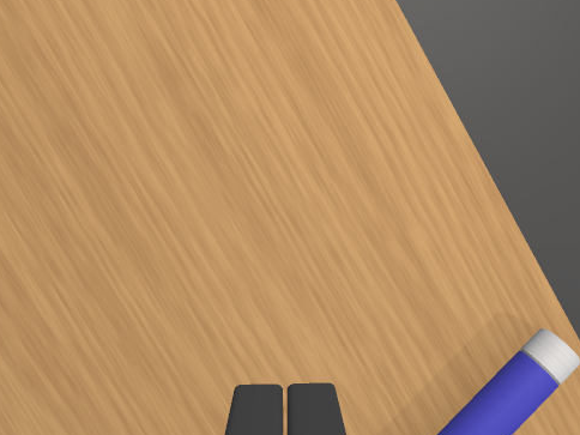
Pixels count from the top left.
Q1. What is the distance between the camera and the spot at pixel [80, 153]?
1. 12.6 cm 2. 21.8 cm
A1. 2

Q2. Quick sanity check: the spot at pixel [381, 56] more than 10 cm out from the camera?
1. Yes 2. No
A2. 1

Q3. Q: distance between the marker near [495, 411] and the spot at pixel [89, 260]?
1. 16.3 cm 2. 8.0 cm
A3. 1

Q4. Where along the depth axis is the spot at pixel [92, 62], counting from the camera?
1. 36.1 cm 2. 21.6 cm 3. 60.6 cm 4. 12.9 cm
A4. 2

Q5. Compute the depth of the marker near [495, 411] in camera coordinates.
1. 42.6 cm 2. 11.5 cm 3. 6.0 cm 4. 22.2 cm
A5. 4

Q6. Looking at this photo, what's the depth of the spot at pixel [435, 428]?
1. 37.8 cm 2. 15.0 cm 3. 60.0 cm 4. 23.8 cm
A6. 4

